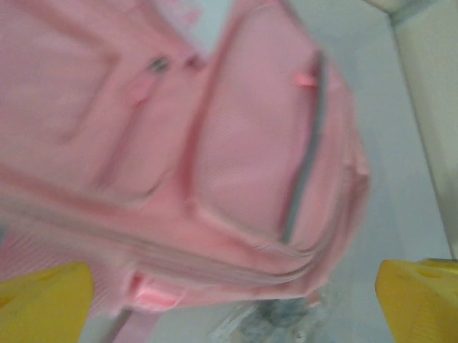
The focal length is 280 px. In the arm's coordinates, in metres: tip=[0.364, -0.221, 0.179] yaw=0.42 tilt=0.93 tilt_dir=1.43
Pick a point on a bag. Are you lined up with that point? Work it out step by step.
Bag: at (205, 180)
Where the gripper would land if it went straight down: (142, 267)
Error right in the image ≈ 0.032 m
Error up in the image ≈ 0.055 m
Image right, in the arm's axes = (cos(yaw), sin(yaw)) = (cos(0.42), sin(0.42)) = (0.913, 0.408)
Image up, in the arm's axes = (-sin(yaw), cos(yaw)) = (-0.408, 0.913)
Move = error right × image right + error up × image up = 0.032 × (0.913, 0.408) + 0.055 × (-0.408, 0.913) = (0.007, 0.063) m
Target = tip + move = (0.364, -0.221) + (0.007, 0.063) = (0.371, -0.158) m
Length of the move = √(0.007² + 0.063²) = 0.063 m
Lined up (within 0.02 m)? 0.063 ≥ 0.02, so no
